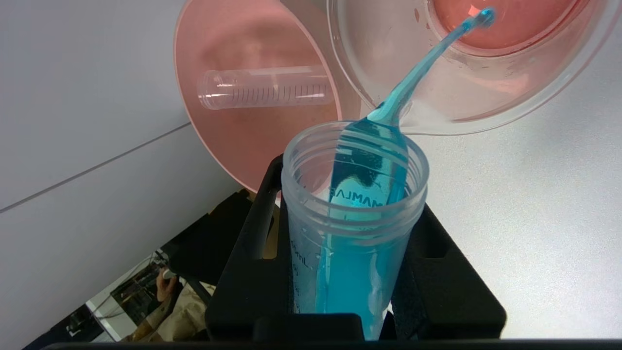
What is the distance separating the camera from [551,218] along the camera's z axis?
0.206 metres

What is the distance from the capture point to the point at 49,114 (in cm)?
25.6

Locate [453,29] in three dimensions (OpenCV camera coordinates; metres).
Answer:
(0.086, -0.084, 0.183)

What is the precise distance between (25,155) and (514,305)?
0.428m

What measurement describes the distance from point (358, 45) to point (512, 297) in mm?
236

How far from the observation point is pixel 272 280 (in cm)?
7.2

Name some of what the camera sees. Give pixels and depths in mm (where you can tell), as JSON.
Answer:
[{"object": "blue stream", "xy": [422, 63]}, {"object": "empty clear tube", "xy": [265, 88]}, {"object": "pink bowl", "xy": [243, 140], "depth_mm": 275}, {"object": "container", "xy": [486, 96], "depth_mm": 195}]

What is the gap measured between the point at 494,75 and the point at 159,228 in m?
0.585

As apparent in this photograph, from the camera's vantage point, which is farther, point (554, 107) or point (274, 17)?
point (274, 17)

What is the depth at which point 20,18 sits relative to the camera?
196 millimetres

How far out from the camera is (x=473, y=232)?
0.247 m

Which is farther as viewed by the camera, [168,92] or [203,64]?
[168,92]

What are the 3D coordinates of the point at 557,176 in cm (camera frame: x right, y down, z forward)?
(15.5, 0.2, 19.3)

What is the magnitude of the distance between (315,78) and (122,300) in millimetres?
2054

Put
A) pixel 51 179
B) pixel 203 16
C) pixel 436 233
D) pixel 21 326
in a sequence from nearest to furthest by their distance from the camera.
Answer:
1. pixel 436 233
2. pixel 203 16
3. pixel 51 179
4. pixel 21 326

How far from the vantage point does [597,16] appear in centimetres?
15.0

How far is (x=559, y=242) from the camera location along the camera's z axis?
0.692ft

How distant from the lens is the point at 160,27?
0.930ft
